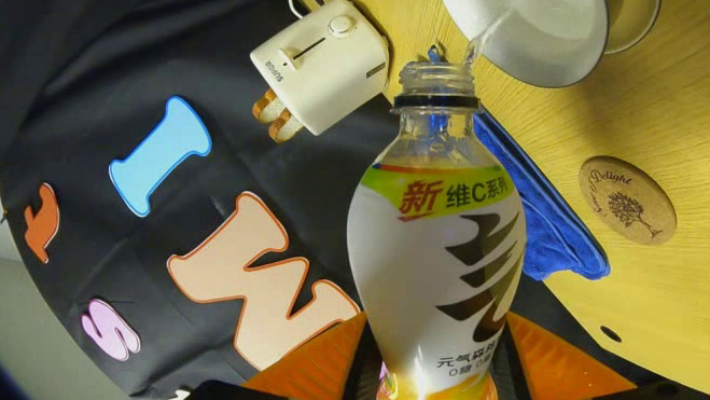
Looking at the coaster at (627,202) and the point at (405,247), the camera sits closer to the point at (405,247).
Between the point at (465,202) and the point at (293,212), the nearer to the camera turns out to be the point at (465,202).
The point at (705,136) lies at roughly 104 millimeters from the camera.
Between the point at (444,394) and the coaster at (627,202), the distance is 212 millimeters.
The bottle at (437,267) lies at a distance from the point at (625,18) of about 150 millimeters.
